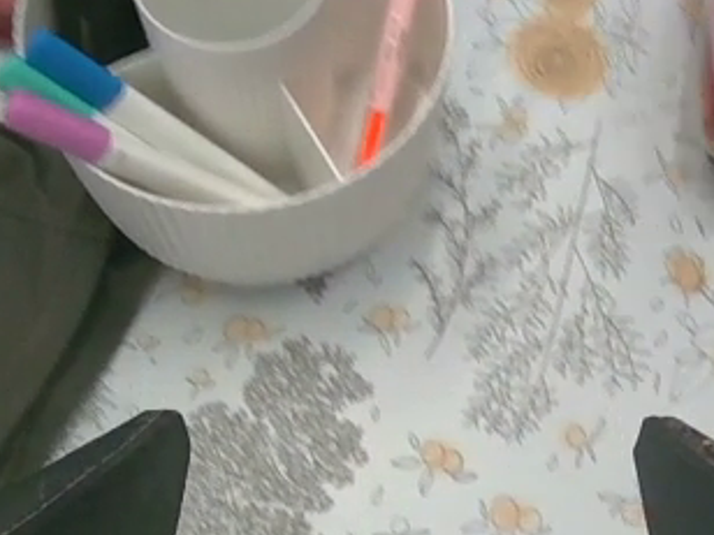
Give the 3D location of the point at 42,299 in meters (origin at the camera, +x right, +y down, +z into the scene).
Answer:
(-0.122, 0.013, 0.364)

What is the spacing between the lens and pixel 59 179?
378 mm

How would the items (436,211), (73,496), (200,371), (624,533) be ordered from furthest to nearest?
(436,211) → (200,371) → (624,533) → (73,496)

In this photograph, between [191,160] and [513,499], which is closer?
[191,160]

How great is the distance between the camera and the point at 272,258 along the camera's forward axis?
1.082 ft

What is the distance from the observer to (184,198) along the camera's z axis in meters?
0.31

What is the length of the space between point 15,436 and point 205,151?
131mm

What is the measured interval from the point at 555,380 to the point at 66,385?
19.5 cm

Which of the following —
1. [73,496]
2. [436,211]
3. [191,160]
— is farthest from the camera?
[436,211]

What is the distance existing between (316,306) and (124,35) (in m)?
0.13

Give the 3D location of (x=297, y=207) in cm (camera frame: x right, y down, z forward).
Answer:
(-1.9, -1.9, 29.6)

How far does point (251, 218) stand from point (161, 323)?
101 mm

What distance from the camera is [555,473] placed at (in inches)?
13.97

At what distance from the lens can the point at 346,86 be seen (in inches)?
13.28

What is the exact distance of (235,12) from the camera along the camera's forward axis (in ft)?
1.08

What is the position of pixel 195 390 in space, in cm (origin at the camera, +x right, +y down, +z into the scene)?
(-6.4, 5.0, 36.8)

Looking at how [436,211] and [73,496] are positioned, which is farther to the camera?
[436,211]

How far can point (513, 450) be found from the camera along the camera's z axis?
0.36 m

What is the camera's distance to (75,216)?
0.37 m

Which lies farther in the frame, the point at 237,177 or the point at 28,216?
the point at 28,216

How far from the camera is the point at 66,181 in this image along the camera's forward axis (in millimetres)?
377

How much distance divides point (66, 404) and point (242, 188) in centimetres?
11.3

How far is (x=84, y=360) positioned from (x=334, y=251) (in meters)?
0.11
